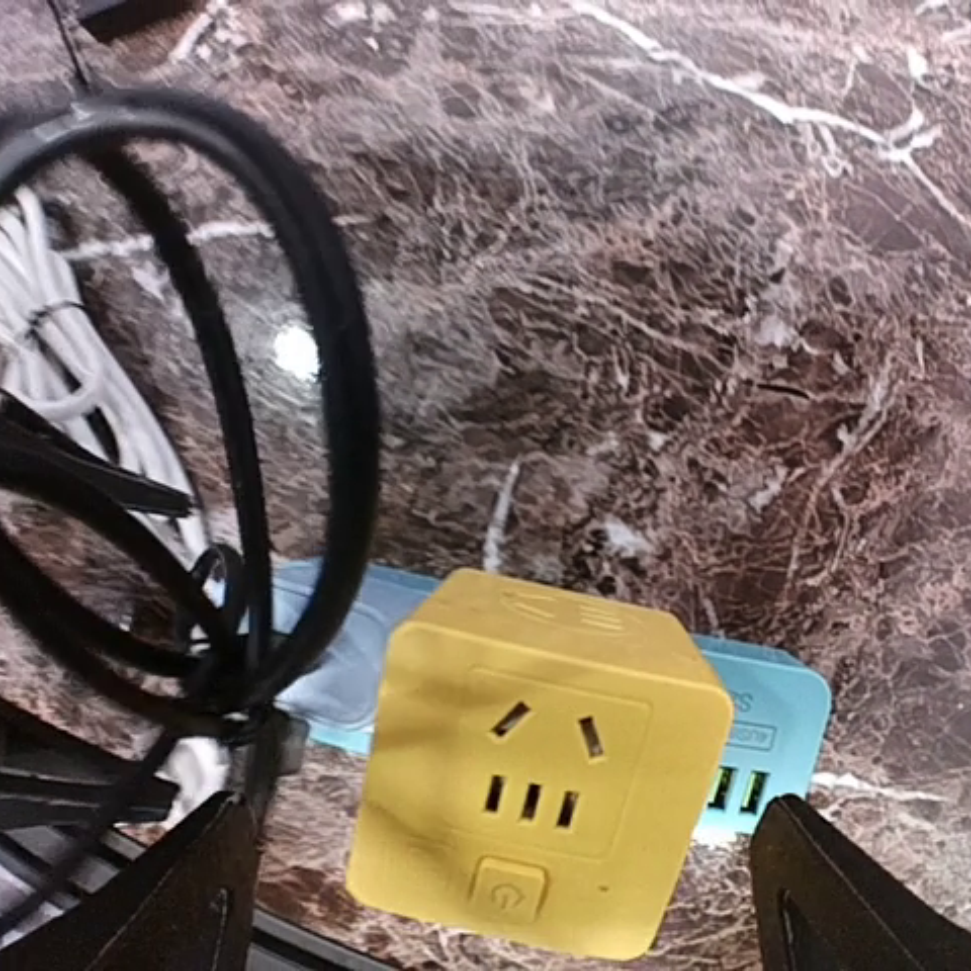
Drawing a vertical line through the blue power strip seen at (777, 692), how many of the yellow plug adapter and the blue power strip lie strictly to its right in the picture: none or one? Answer: None
If the blue power strip switched sides relative to the gripper, would it end up on the camera's left? Answer: Yes
If the camera moved only as far as the blue power strip is away, would it still fall short of the yellow plug adapter? Answer: No
